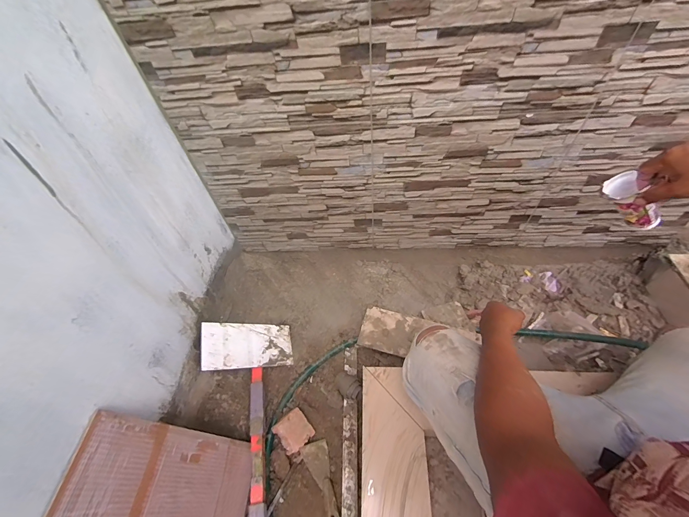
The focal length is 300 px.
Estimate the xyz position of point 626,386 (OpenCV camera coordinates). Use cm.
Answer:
(45.4, 20.6, 48.8)

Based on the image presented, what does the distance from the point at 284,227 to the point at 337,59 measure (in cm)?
44.3

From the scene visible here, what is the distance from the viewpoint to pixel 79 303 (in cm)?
42.5

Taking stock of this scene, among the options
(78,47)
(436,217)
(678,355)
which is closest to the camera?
(78,47)

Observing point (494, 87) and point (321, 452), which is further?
point (321, 452)

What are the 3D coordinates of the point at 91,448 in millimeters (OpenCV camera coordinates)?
(-357, 268, 427)

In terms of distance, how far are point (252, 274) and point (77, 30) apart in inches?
25.63

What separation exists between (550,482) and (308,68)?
616 millimetres

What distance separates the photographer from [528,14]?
1.466 feet

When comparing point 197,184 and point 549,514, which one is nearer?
point 549,514

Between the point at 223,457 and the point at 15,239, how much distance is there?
525mm

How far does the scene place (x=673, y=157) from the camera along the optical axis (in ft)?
1.385

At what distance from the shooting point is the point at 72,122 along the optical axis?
41.7cm

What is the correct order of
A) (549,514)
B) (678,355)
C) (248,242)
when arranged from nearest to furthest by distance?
(549,514)
(678,355)
(248,242)

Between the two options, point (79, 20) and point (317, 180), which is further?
point (317, 180)

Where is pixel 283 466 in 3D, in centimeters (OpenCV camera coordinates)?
(-14.0, 47.3, 69.0)

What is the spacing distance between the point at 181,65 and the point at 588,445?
83.6 cm

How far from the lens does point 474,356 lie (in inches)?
20.52

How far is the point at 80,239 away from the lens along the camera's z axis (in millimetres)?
425

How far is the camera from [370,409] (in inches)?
24.63

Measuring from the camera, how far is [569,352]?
2.621ft

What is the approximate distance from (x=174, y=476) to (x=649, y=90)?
1.055 metres

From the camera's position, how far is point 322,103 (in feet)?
1.843
